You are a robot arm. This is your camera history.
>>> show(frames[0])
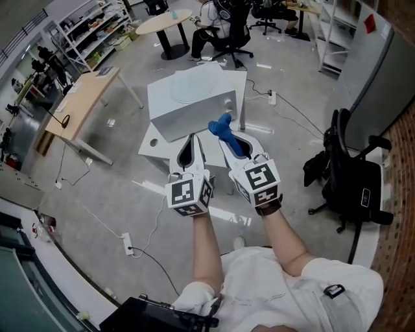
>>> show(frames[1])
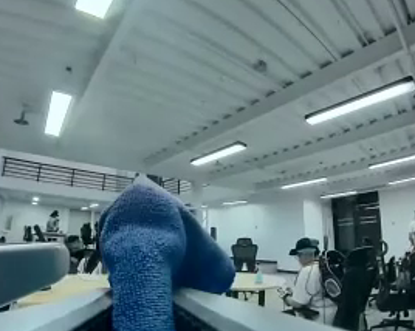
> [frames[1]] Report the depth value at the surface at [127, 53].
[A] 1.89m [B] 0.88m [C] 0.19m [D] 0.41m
[A] 1.89m
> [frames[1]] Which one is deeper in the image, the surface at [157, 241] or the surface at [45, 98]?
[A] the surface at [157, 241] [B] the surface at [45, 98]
[B] the surface at [45, 98]
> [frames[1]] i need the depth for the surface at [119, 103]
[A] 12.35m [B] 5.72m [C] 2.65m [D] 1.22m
[C] 2.65m
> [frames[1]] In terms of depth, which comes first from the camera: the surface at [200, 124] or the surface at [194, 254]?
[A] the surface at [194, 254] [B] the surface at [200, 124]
[A] the surface at [194, 254]
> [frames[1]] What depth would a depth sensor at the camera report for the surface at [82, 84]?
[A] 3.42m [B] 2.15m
[B] 2.15m
